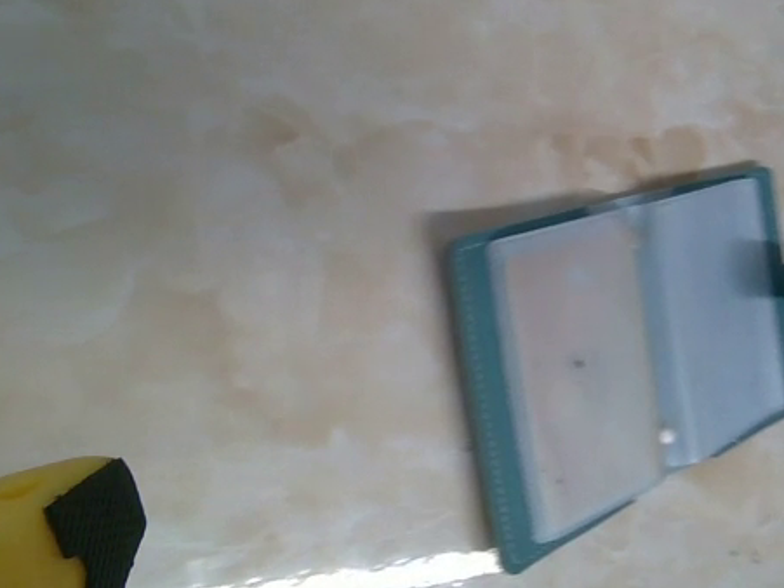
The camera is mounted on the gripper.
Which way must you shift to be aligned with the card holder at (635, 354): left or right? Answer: right
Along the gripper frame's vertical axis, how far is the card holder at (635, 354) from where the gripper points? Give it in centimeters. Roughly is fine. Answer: 6 down
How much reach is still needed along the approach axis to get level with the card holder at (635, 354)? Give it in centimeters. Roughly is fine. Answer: 12
